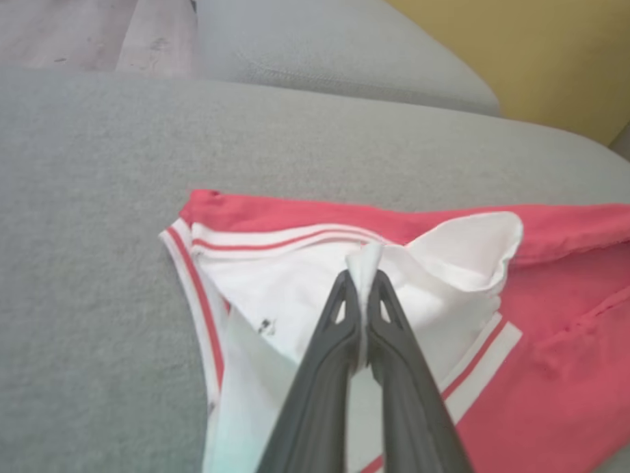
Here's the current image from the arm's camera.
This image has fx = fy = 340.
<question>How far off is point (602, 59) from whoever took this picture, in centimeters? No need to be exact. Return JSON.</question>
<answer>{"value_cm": 56}</answer>
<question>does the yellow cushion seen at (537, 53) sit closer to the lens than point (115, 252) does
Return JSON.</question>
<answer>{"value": false}</answer>
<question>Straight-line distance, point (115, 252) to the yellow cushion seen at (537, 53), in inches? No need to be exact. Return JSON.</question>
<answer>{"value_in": 32}</answer>
